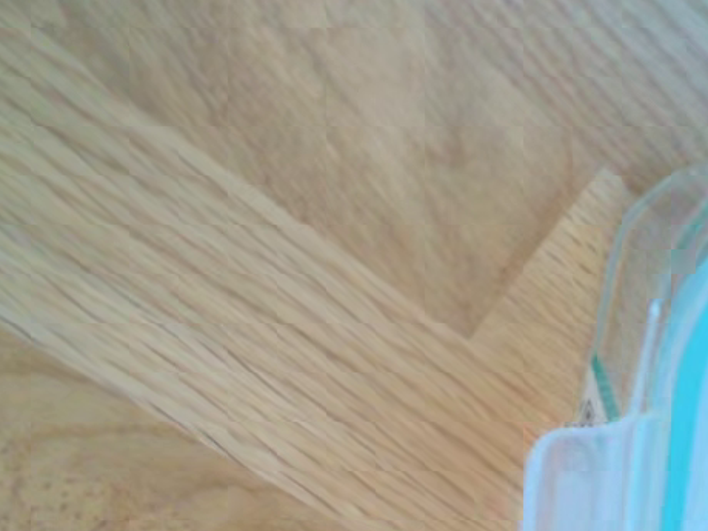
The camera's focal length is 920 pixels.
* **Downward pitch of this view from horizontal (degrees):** 70
